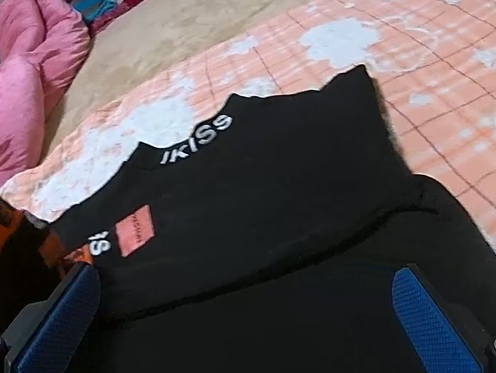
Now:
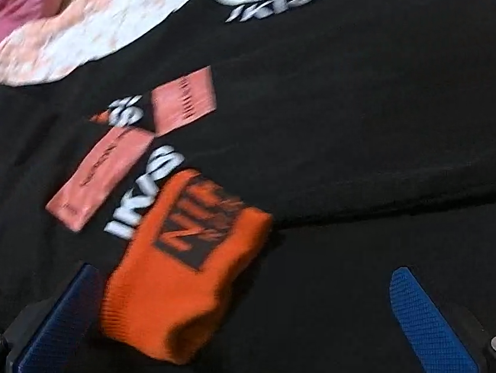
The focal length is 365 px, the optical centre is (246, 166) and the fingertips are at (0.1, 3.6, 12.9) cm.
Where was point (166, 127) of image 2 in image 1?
[127, 251]
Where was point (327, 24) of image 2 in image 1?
[228, 151]
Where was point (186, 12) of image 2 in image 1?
[134, 161]
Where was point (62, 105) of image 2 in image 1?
[57, 242]
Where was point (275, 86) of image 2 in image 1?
[195, 209]
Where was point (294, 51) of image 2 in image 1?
[201, 182]
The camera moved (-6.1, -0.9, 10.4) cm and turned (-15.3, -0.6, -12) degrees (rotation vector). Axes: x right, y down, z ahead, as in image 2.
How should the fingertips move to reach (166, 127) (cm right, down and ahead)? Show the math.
In image 1: (127, 251)
Lens distortion: too large to triangulate
Estimated depth ≈ 22.7 cm
Right of the camera = (x - centre x) * depth / focal length = (166 - 246) * 22.7 / 365 = -5.0 cm
Down from the camera = (y - centre y) * depth / focal length = (127 - 166) * 22.7 / 365 = -2.4 cm
From the fingertips = (right, down, depth) - fingertips = (-5.0, -2.4, 22.7) - (0.1, 3.6, 12.9) = (-5.1, -6.0, 9.8) cm
Between the fingers? no
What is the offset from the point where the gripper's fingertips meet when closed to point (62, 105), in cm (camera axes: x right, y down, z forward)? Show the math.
In image 1: (57, 242)
Lens distortion: too large to triangulate
Estimated depth ≈ 28.1 cm
Right of the camera ≈ -15.8 cm
Down from the camera ≈ -5.2 cm
From the fingertips = (right, down, depth) - fingertips = (-15.8, -5.2, 28.1) - (0.1, 3.6, 12.9) = (-15.9, -8.8, 15.2) cm
Between the fingers? no
